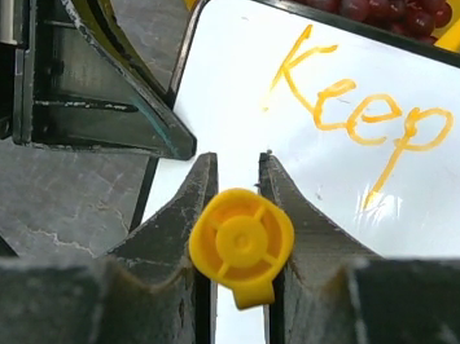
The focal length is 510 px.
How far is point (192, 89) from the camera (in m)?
0.26
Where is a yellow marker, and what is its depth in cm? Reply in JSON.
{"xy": [241, 239], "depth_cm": 8.0}
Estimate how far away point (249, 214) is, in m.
0.08
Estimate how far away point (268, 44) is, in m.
0.24
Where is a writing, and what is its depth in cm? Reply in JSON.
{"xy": [376, 107], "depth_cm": 22.6}
